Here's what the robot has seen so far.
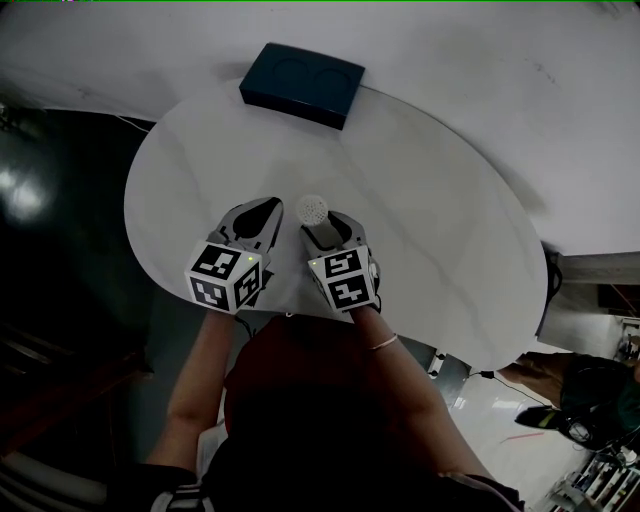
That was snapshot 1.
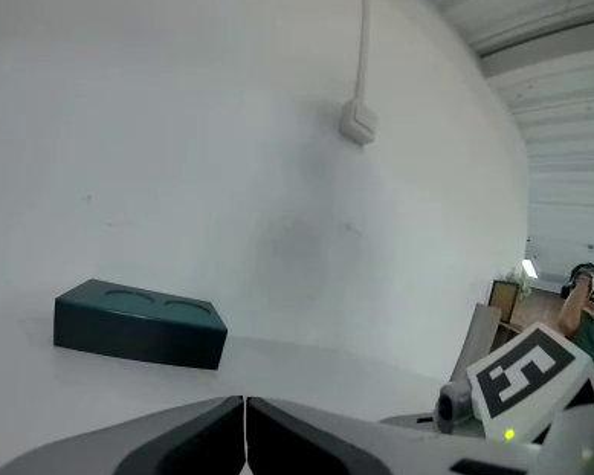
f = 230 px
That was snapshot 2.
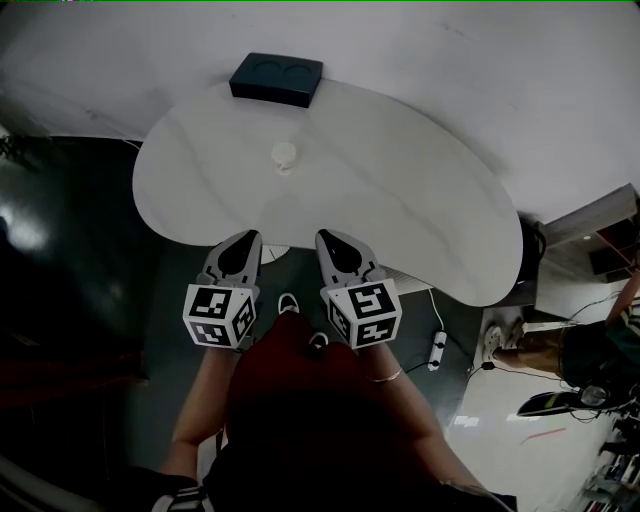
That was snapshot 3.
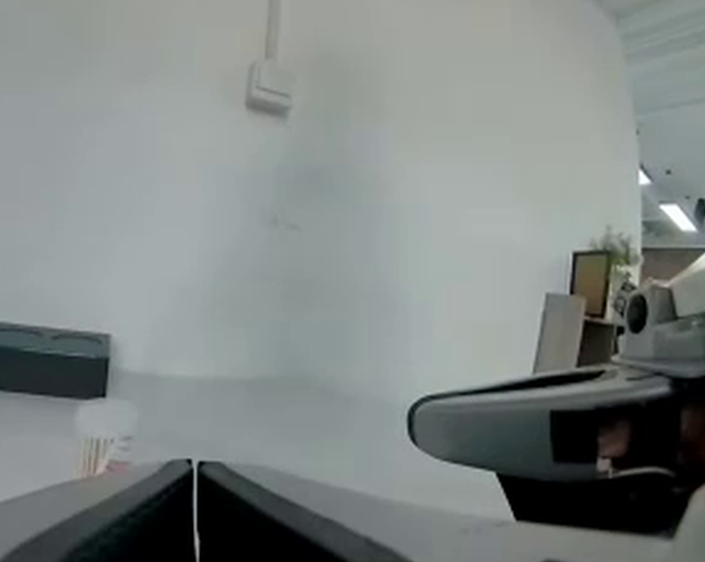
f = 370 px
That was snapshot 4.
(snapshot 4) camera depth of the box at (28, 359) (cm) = 35
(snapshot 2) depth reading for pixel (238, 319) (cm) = 45
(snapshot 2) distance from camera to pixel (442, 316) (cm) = 85
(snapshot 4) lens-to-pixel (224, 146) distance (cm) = 64
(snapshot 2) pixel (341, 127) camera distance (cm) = 57
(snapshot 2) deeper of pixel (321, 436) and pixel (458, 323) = pixel (458, 323)
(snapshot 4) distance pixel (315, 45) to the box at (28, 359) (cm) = 81
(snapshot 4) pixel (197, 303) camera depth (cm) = 63
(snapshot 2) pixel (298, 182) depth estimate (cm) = 52
